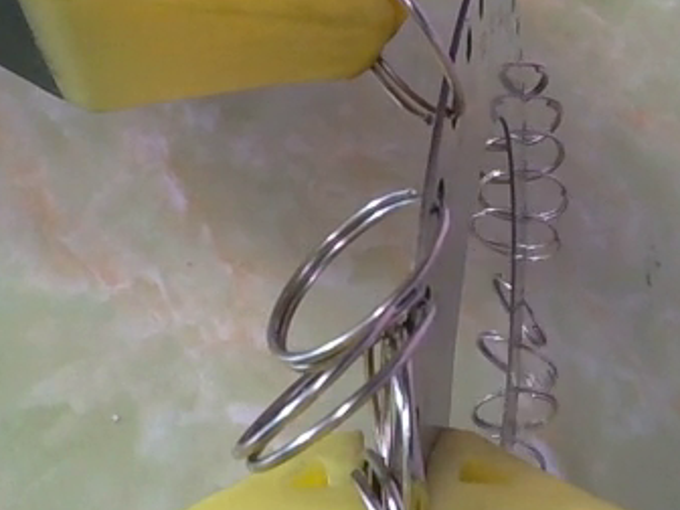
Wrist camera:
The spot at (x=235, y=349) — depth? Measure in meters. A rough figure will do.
Approximately 0.26 meters.
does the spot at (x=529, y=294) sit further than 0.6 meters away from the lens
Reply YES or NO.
NO
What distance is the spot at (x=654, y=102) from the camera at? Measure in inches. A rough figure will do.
The spot at (x=654, y=102) sits about 13 inches away.
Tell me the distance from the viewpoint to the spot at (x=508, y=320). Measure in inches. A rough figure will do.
Depth: 11 inches.
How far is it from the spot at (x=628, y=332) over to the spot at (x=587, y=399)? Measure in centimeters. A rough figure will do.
Roughly 3 centimeters.
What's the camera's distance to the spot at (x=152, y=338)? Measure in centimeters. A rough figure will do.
About 26 centimeters.
